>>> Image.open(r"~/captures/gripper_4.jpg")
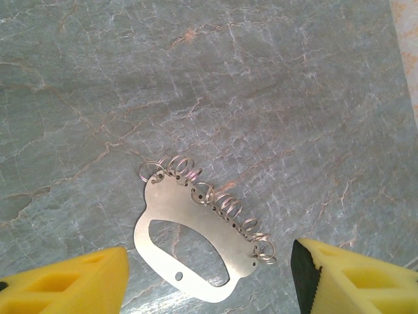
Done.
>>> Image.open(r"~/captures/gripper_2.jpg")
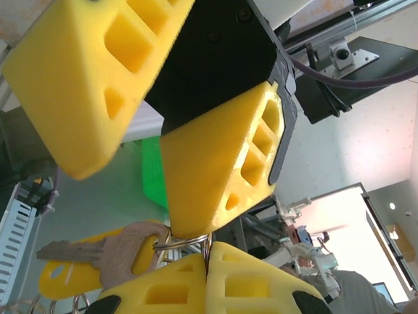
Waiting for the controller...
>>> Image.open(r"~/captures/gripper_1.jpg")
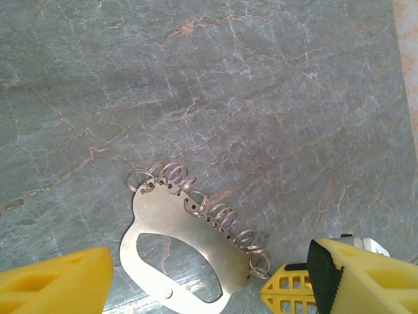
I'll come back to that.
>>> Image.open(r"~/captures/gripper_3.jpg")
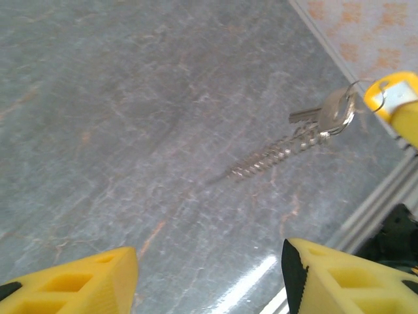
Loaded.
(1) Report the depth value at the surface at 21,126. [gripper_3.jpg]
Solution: The camera is 35.2 centimetres from the surface at 21,126.
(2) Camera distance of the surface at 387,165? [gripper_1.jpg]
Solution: About 47.4 centimetres from the camera.
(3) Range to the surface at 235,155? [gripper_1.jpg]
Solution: I'd estimate 27.1 centimetres.
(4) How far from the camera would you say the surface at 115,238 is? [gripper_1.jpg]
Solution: I'd say 19.6 centimetres.
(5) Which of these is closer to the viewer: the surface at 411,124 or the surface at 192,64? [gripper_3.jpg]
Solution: The surface at 411,124 sits closer.
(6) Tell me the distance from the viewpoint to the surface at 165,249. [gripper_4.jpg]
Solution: I'd estimate 23.0 centimetres.
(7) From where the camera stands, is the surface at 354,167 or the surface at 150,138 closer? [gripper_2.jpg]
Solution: Going with the surface at 150,138.
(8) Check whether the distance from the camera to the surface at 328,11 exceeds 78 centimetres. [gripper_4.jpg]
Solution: no
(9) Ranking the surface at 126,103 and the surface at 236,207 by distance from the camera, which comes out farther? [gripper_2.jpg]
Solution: Probably the surface at 236,207.
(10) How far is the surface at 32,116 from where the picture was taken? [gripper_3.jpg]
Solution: Approximately 36.0 centimetres.
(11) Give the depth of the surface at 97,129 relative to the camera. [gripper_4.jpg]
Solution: The depth is 21.5 centimetres.
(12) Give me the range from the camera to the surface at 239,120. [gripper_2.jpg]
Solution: I'd estimate 10.5 centimetres.
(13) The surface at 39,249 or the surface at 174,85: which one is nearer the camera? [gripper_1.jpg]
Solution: It looks like the surface at 39,249 is nearer.
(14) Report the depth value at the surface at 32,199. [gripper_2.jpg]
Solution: It's 44.8 centimetres away.
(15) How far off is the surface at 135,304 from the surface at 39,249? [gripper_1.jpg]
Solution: Looks like 8.3 centimetres.
